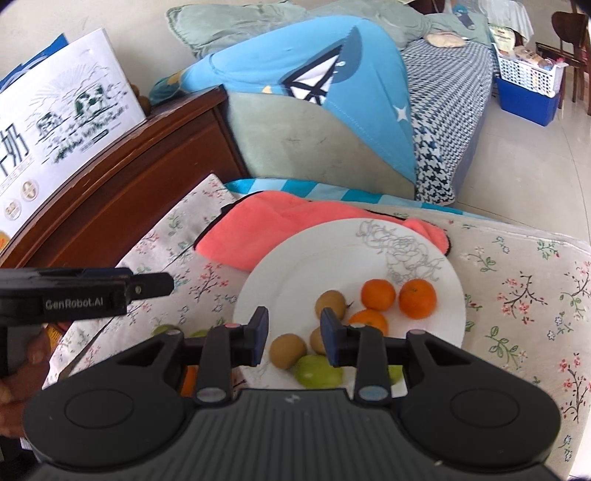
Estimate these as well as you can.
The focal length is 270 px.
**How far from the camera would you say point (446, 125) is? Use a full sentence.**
The estimated depth of point (446, 125) from the camera is 45.7cm.

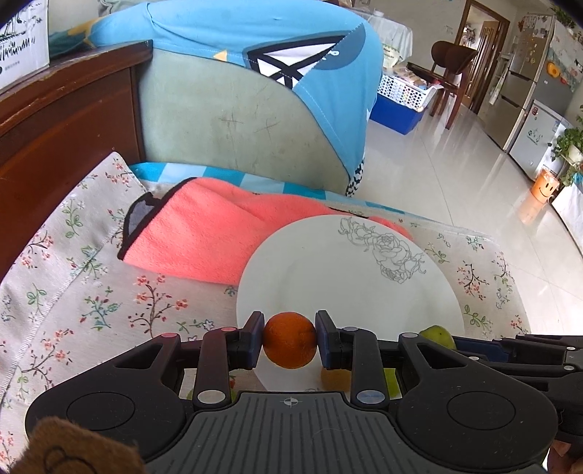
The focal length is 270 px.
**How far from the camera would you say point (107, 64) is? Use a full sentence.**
The estimated depth of point (107, 64) from the camera is 19.2cm.

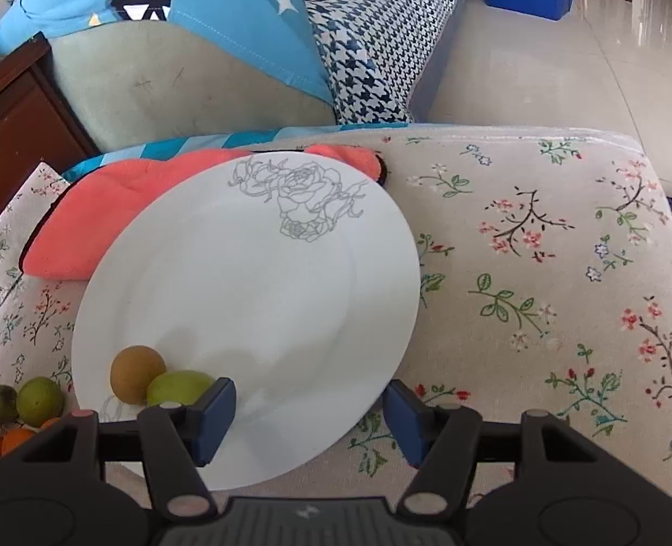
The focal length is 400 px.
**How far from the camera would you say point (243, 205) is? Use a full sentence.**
The estimated depth of point (243, 205) from the camera is 25.0cm.

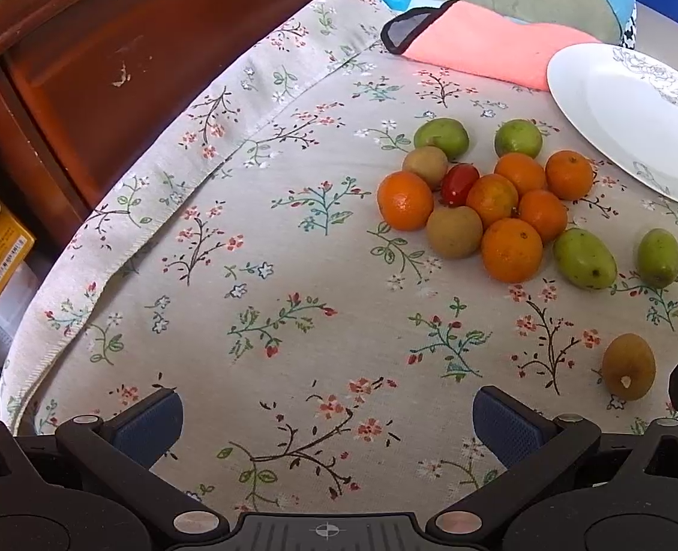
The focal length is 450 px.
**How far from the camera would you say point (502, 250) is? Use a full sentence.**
The estimated depth of point (502, 250) from the camera is 21.1cm.

